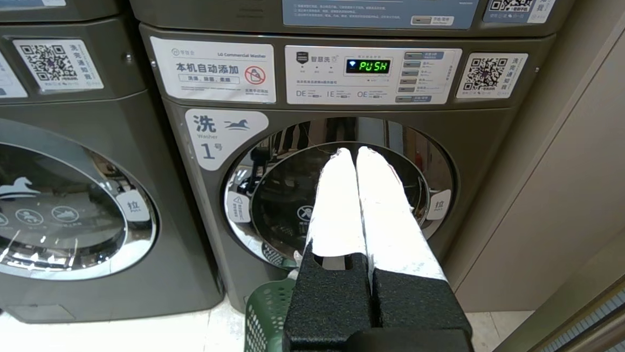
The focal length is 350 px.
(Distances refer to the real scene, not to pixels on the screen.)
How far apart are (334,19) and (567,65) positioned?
1.398 ft

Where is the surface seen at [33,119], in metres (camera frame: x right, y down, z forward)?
(-0.491, -0.100, 0.637)

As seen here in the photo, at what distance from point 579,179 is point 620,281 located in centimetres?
35.9

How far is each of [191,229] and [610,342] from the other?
0.867 m

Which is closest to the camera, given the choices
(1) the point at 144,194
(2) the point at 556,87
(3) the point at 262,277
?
(2) the point at 556,87

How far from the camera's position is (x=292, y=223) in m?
0.865

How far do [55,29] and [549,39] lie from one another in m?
0.766

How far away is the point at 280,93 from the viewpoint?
0.596 metres

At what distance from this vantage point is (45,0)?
1.668 ft

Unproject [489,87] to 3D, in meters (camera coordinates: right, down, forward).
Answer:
(0.311, -0.156, 0.604)

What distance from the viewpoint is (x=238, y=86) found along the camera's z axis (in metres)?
0.588

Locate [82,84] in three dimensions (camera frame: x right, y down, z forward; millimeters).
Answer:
(-387, -154, 605)

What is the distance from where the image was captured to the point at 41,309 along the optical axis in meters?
1.116

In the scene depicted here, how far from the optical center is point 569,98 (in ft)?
2.008

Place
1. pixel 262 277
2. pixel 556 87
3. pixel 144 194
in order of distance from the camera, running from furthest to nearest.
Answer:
1. pixel 262 277
2. pixel 144 194
3. pixel 556 87

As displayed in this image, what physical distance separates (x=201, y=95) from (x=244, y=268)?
54.9 cm

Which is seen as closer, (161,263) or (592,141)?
(592,141)

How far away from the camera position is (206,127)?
65.3 centimetres

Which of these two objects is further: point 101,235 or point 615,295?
point 101,235

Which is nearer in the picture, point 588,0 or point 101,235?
point 588,0

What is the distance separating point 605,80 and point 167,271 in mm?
1108

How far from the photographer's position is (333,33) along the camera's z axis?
521 millimetres

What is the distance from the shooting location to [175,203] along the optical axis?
2.806ft
